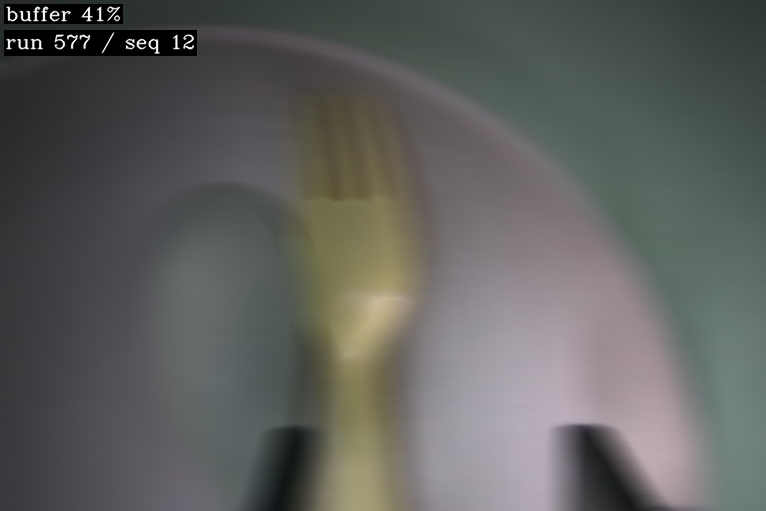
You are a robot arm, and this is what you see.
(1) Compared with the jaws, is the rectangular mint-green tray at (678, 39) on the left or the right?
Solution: right
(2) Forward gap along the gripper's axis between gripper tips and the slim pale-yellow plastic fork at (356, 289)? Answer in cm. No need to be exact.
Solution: 1 centimetre
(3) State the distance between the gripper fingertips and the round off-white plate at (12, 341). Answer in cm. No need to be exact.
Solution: 10 centimetres
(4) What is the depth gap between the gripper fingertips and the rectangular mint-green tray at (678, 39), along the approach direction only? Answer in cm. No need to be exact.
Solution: 2 centimetres
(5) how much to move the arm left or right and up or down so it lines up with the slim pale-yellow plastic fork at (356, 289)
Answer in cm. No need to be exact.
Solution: 2 centimetres left, 4 centimetres up
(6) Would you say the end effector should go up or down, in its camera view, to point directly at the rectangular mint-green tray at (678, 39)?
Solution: up
